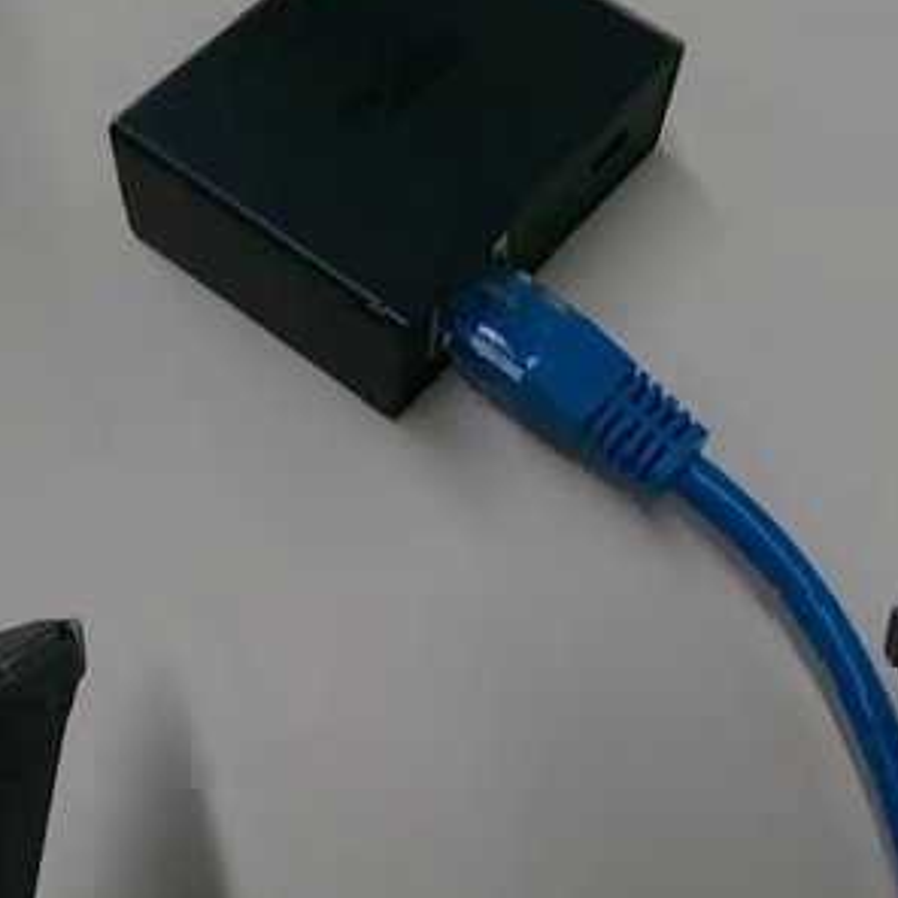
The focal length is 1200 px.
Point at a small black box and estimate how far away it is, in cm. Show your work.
Position in the image: (429, 104)
Endpoints: (262, 1), (539, 264)
Size in pixels = √((539 - 262)² + (264 - 1)²) = 382 px
Physical size ≈ 4.5 cm
Distance from the camera = focal length × physical size / size in pixels = 1200 × 4.5 / 382 = 14.1 cm
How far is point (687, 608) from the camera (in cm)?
12.6
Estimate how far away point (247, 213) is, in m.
0.129
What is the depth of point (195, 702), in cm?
12.2
